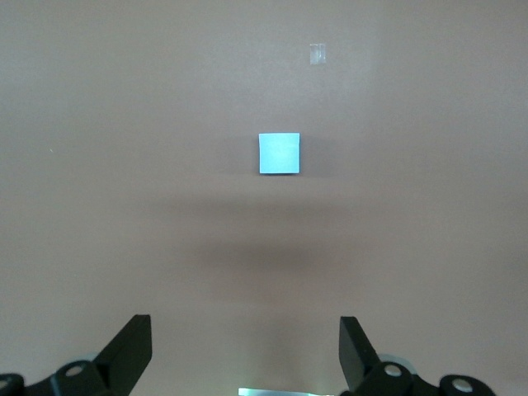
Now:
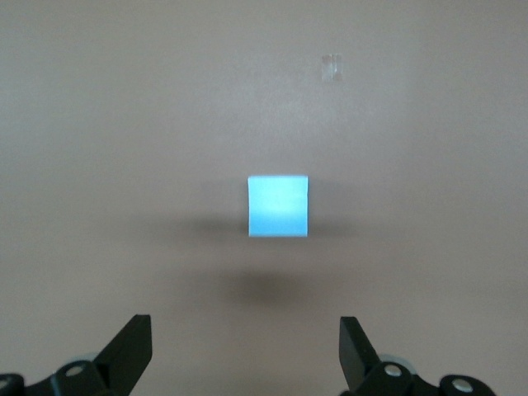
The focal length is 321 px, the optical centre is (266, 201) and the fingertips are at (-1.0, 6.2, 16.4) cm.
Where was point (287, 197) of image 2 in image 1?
[285, 146]
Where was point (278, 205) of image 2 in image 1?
[279, 152]
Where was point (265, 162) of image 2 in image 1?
[270, 123]
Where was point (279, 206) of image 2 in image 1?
[280, 153]
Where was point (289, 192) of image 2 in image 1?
[287, 143]
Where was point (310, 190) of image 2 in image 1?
[301, 142]
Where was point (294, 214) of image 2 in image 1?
[290, 158]
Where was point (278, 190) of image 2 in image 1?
[279, 142]
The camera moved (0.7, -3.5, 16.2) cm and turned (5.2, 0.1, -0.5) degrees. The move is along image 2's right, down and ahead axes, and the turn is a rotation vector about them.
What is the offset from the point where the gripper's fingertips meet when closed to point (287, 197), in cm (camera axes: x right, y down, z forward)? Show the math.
Same point in image 1: (285, 146)
Lens distortion: small
With the camera's turn undone = (285, 146) rotated by (-5.2, -0.1, 0.5) degrees = (285, 176)
Shift in y = 176 − 197 = -21 px
Pixels from centre = 176 − 201 = -25 px
Depth = (focal length × move down − pixels from centre × move ahead) / shift = (321 × (-3.5) − (-25) × 16.2) / (-21) = (-1123.5 − (-405)) / (-21) = -718.5 / (-21) = 34.2 cm
Right of the camera = (x − centre x) × depth / focal length = (287 − 266) × 34.2 / 321 = 2.2 cm
Down from the camera = (y − centre y) × depth / focal length = (197 − 201) × 34.2 / 321 = -0.4 cm
From the fingertips = (right, down, depth) − fingertips = (2.2, -0.4, 34.2) − (-1.0, 6.2, 16.4) = (3.2, -6.6, 17.8) cm
Between the fingers? no
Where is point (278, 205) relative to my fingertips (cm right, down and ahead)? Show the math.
Same point in image 1: (279, 152)
Lens distortion: small, but the point shifts too little to triangulate reliably
Depth ≈ 34.0 cm
Right of the camera = (x − centre x) × depth / focal length = (278 − 266) × 34.0 / 321 = 1.3 cm
Down from the camera = (y − centre y) × depth / focal length = (205 − 201) × 34.0 / 321 = 0.4 cm
From the fingertips = (right, down, depth) − fingertips = (1.3, 0.4, 34.0) − (-1.0, 6.2, 16.4) = (2.3, -5.8, 17.6) cm
Between the fingers? no
